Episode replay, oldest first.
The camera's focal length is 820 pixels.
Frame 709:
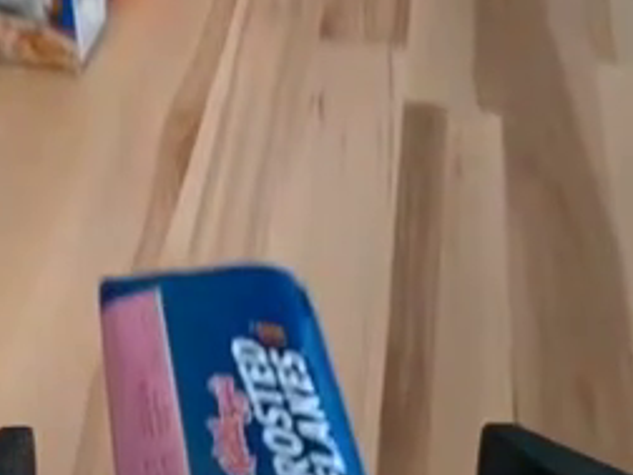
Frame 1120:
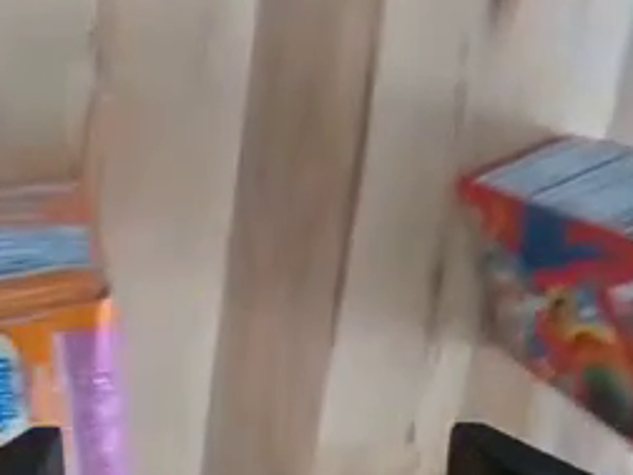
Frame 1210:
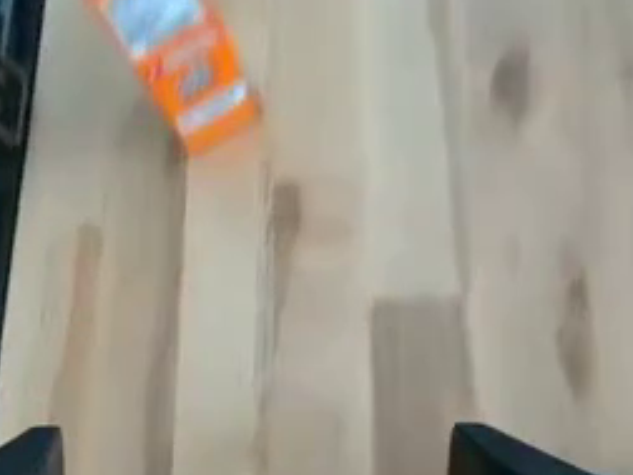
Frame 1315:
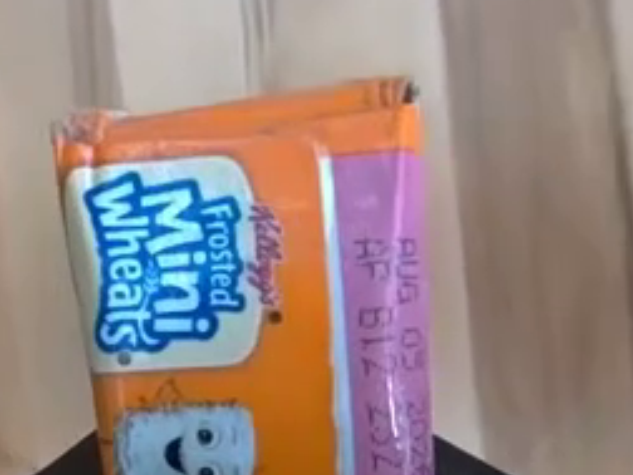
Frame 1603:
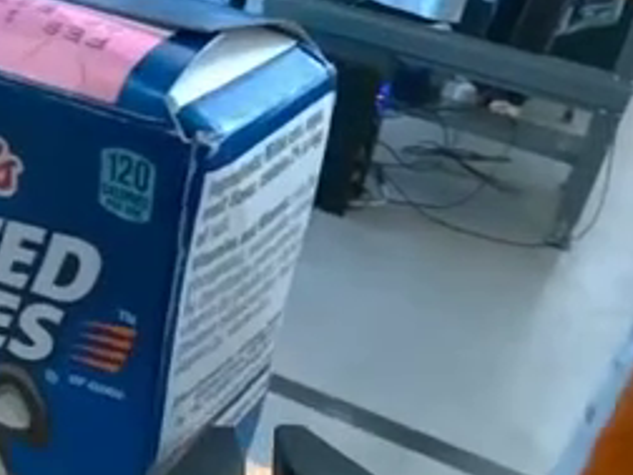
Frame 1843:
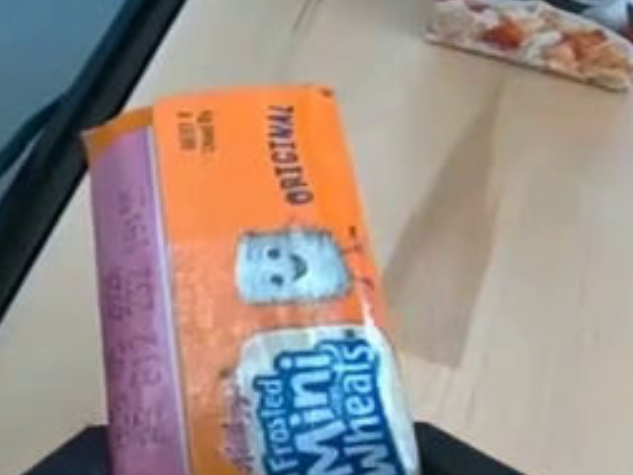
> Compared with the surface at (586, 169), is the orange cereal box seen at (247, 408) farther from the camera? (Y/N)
N
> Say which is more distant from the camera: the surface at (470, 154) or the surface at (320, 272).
The surface at (470, 154)
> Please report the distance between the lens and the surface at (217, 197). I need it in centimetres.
10.7 centimeters
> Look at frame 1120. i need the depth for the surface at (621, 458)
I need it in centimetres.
35.6 centimeters
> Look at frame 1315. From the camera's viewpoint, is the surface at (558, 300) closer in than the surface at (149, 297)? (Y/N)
N
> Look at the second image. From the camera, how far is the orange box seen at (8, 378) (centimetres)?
14.5 centimeters
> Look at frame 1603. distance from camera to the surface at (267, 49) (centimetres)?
9.8 centimeters
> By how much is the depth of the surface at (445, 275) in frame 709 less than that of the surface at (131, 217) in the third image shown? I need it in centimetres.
8.5 centimeters
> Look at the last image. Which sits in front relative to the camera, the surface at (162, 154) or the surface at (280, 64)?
The surface at (162, 154)
